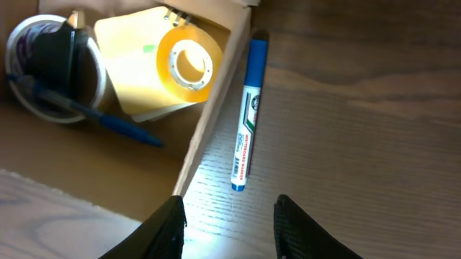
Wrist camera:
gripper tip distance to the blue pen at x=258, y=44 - 14.6 centimetres
